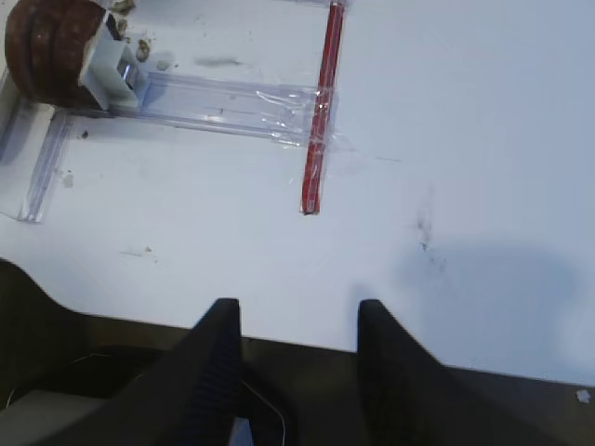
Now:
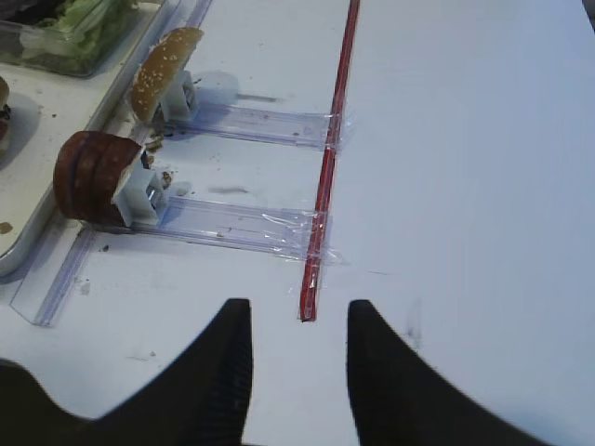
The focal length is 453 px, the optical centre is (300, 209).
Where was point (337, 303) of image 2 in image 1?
[342, 194]
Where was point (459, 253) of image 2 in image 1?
[482, 134]
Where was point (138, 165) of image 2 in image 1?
[105, 36]
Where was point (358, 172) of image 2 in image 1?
[370, 35]
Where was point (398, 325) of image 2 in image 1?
[408, 218]
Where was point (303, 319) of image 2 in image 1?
[305, 212]
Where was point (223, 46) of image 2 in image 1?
out of view
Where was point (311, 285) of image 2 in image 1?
[314, 175]
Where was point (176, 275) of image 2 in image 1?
[165, 165]
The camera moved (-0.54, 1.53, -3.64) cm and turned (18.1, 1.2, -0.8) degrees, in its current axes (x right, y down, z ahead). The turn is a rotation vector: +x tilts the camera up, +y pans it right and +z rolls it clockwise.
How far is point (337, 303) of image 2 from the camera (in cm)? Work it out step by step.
Same point in image 1: (342, 194)
Lens distortion: small
Without the rotation = (342, 194) rotated by (-18.1, -1.2, 0.8) degrees = (333, 341)
Shift in y = 341 - 303 = 38 px
Pixels from centre = 341 - 209 = 132 px
Depth = (focal length * move down - pixels from centre * move ahead) / shift = (453 * 1.53 - 132 * (-3.64)) / 38 = (693.09 - (-480.48)) / 38 = 1173.57 / 38 = 30.9 cm
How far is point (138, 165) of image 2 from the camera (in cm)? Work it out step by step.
Same point in image 1: (105, 36)
Lens distortion: small
Without the rotation = (105, 36) rotated by (-18.1, -1.2, 0.8) degrees = (108, 183)
Shift in x = 108 - 138 = -30 px
Pixels from centre = 108 - 300 = -192 px
Depth = (focal length * move right - pixels from centre * move ahead) / shift = (453 * (-0.54) - (-192) * (-3.64)) / (-30) = (-244.62 - 698.88) / (-30) = -943.5 / (-30) = 31.4 cm
